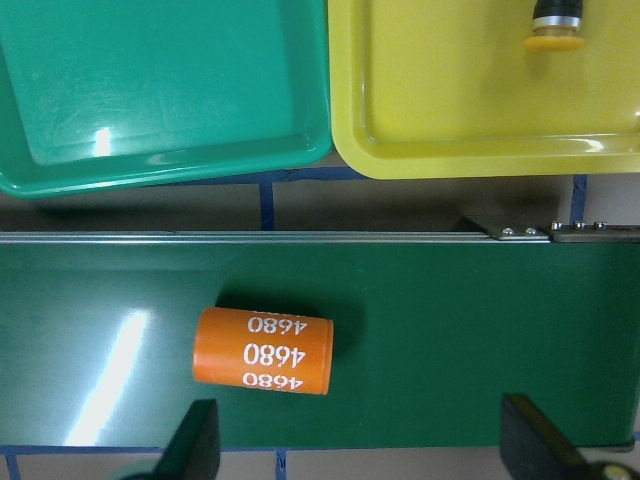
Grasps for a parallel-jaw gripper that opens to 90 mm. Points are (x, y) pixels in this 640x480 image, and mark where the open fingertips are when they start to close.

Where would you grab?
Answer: [[259, 397], [266, 279]]

